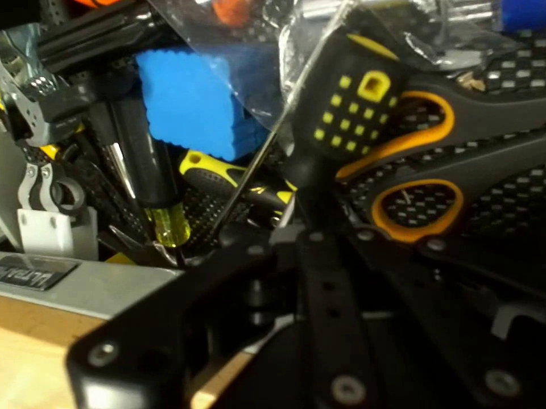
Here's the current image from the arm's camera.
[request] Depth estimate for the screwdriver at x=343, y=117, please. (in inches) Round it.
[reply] 7
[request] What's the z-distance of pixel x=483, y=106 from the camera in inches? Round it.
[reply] 7
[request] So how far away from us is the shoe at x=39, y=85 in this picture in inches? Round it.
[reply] Not in view.
